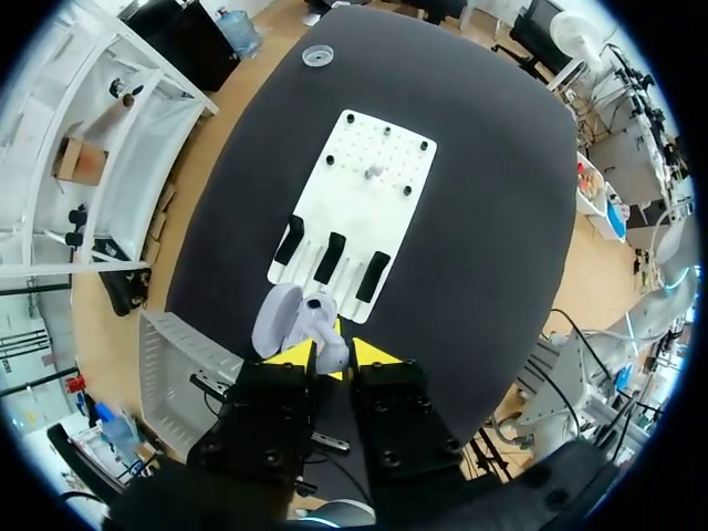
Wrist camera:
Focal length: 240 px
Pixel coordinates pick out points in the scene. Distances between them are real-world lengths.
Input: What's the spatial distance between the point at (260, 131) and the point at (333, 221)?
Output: 21.3 cm
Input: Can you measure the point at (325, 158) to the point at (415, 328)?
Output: 27.9 cm
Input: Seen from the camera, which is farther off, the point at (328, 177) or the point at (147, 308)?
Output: The point at (147, 308)
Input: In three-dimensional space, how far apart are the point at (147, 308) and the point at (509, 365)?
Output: 191.0 cm
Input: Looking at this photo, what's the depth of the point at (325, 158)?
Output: 31.7 cm
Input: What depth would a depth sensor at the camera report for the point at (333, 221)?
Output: 32.7 cm
